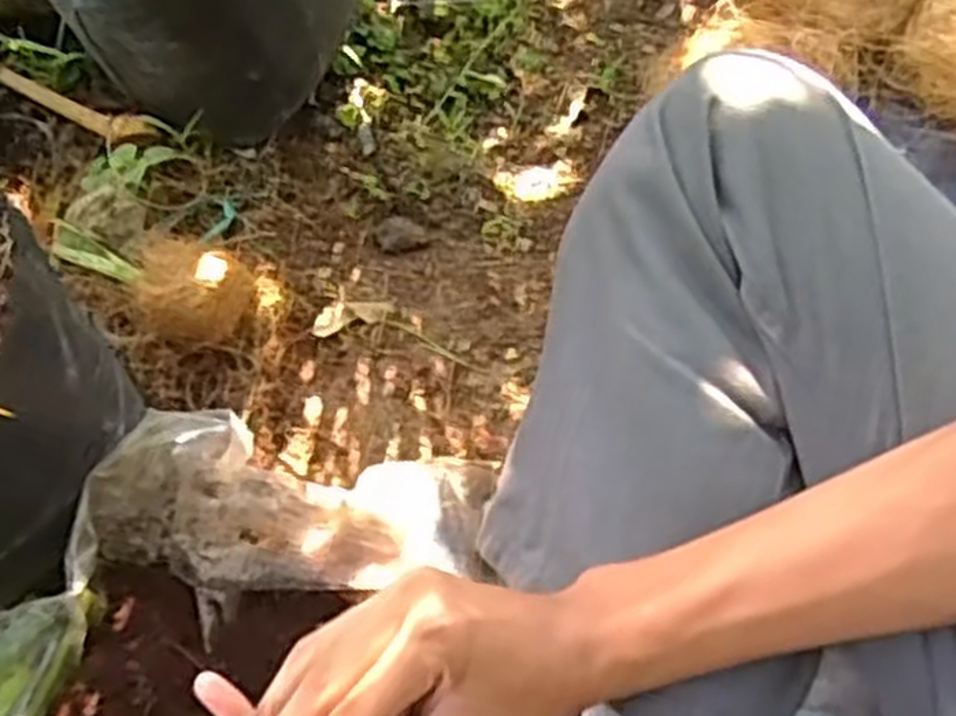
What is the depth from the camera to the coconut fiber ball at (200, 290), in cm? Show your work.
Edges: (128, 289), (257, 289)
Actual size parallel to the image plane ≈ 8.8 cm
Apparent size = 257 - 128 = 129 px
Focal length ≈ 1010 px
Depth = focal length · actual size / apparent size = 1010 · 8.8 / 129 = 68.9 cm
